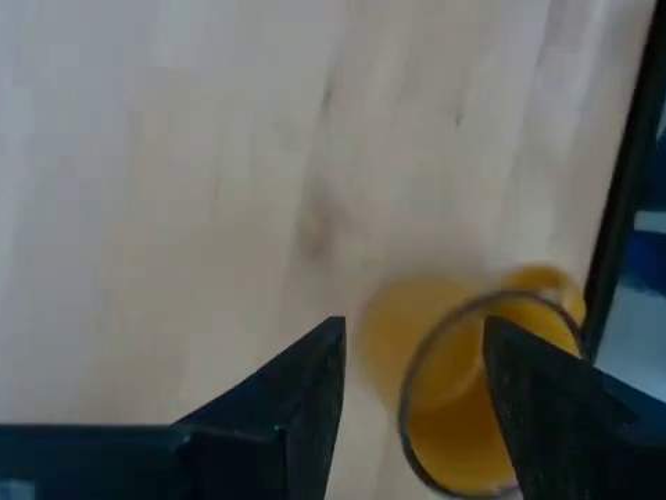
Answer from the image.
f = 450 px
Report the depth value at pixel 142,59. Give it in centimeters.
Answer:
24.3 centimeters
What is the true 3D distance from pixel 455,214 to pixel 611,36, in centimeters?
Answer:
18.0 centimeters
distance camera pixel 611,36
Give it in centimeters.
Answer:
31.4 centimeters
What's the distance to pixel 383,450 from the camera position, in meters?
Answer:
0.311 meters
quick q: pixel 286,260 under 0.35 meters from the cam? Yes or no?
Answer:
yes
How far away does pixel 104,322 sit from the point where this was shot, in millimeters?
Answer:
256 millimeters
